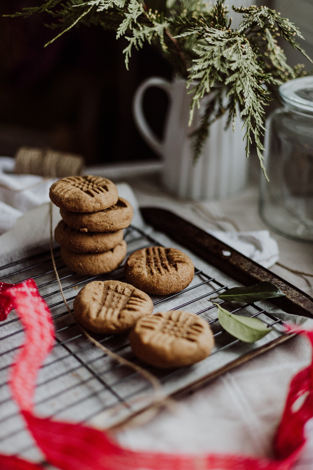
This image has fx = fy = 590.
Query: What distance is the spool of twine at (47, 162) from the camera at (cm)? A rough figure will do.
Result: 73 centimeters
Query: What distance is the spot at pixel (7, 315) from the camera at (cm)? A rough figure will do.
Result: 53 centimeters
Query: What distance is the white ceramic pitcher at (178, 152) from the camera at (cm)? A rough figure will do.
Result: 72 centimeters
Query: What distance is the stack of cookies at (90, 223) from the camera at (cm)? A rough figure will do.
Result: 54 centimeters
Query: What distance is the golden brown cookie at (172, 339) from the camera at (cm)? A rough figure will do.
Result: 47 centimeters
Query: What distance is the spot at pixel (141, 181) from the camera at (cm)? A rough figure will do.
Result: 80 centimeters
